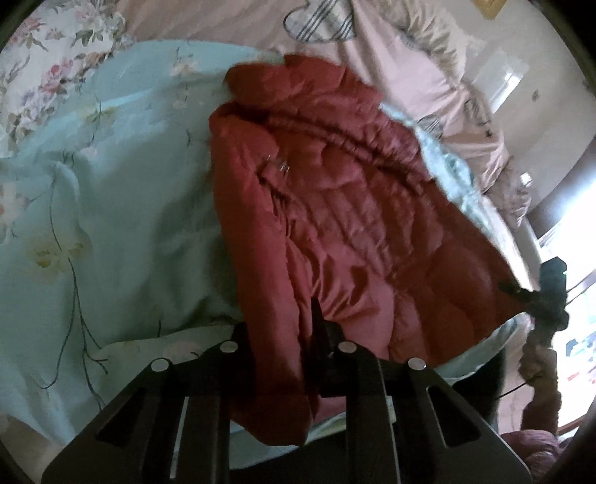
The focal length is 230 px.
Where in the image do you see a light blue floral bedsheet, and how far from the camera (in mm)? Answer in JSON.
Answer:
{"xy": [112, 223], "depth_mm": 172}

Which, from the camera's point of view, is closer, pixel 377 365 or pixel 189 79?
pixel 377 365

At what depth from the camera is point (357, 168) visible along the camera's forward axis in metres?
0.331

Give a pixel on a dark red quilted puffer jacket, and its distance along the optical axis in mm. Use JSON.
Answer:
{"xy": [354, 223], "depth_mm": 265}

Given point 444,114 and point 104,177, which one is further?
point 444,114

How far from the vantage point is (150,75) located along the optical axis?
0.952 feet

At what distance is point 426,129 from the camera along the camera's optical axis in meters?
0.684

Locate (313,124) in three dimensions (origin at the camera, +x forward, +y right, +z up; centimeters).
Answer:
(31.1, 4.0, 17.9)

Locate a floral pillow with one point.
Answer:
[48,56]

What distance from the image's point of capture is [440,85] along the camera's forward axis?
21.85 inches

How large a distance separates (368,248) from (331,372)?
20.6cm

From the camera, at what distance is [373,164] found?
0.355m

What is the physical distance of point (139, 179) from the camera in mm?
209

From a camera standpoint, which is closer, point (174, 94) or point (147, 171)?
point (147, 171)

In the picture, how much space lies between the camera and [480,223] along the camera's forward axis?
0.551m

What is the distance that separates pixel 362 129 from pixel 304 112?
0.111 m

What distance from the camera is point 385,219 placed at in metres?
0.296

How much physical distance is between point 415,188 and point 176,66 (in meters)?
0.528

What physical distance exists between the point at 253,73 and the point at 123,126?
22.0 centimetres

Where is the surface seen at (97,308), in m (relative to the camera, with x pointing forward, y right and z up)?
(0.135, -0.156, -0.053)
